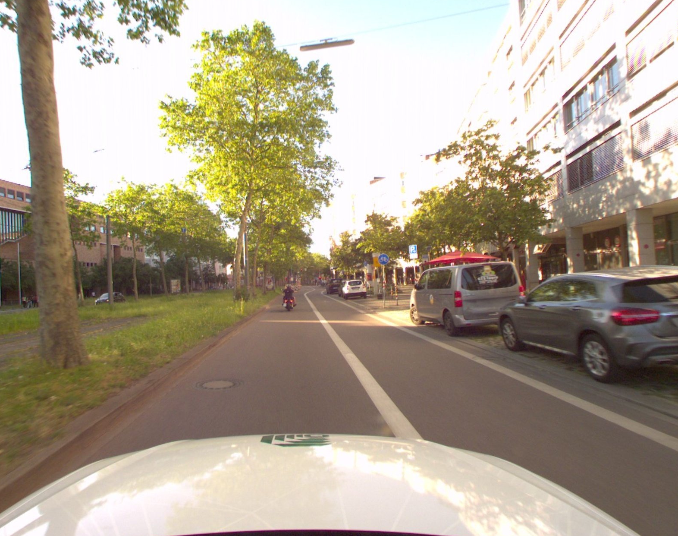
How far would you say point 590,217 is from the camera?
22250mm

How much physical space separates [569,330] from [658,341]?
1.17m

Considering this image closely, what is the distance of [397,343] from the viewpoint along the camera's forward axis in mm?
10599

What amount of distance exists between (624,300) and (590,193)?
1864cm

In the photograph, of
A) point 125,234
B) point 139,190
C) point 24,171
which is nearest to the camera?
point 24,171

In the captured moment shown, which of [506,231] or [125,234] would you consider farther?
[125,234]

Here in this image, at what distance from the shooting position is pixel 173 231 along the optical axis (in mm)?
49597

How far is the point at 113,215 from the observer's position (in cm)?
3654

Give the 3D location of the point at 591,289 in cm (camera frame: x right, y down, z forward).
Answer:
(356, 32, 650)

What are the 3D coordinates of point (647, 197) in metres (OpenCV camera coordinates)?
(11.64, -2.62, 17.67)

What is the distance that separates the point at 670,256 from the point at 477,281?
14.8 meters

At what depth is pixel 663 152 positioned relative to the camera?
54.7 ft

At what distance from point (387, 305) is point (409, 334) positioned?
13891mm

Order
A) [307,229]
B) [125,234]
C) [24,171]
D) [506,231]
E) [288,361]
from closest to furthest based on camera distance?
[24,171] < [288,361] < [506,231] < [125,234] < [307,229]

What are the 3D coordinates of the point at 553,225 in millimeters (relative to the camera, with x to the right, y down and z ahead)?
(10155, -2013, 21658)

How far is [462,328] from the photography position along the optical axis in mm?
10661

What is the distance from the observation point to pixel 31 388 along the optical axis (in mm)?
4965

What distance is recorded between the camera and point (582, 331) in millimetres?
6660

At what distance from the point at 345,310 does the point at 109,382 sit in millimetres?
18726

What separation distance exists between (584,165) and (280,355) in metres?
20.9

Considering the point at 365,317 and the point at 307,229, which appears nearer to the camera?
the point at 365,317

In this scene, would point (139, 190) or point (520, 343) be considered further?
point (139, 190)

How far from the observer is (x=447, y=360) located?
8250 mm
